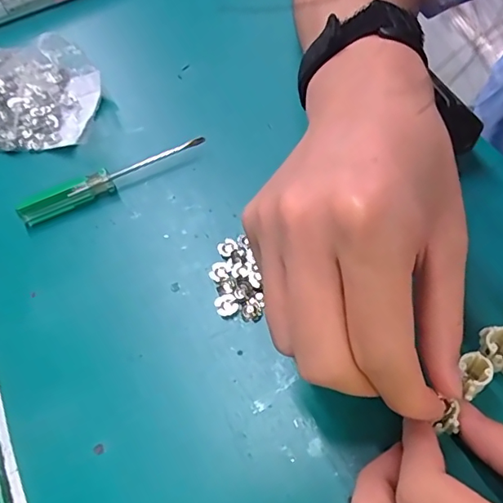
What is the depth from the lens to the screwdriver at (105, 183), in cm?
31.0
